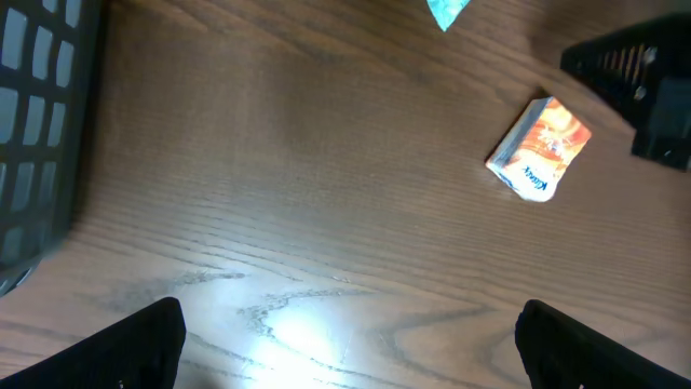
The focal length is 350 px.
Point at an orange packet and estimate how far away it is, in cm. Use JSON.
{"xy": [540, 149], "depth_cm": 27.7}
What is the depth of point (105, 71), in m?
0.254
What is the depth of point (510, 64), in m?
0.306
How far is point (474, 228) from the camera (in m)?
0.313
